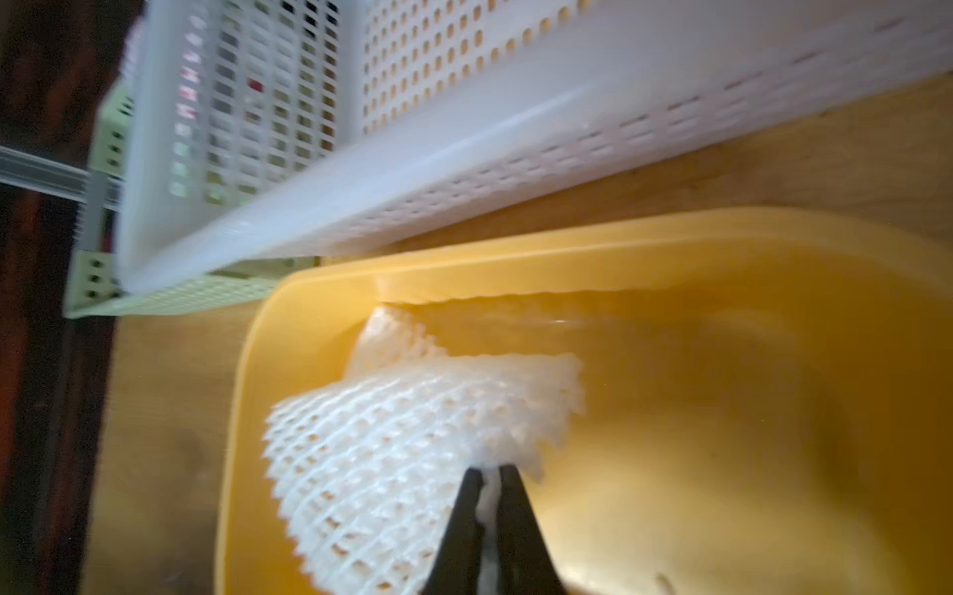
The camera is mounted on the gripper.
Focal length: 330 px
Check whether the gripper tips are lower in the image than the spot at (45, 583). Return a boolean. False.
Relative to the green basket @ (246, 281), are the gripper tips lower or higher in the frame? The gripper tips are lower in the frame.
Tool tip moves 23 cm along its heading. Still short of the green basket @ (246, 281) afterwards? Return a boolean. False
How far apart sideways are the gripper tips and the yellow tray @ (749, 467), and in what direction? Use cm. 8.4 cm right, approximately.
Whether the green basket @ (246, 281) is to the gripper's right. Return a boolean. False
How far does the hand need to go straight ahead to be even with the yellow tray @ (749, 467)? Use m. About 0.010 m along the axis.
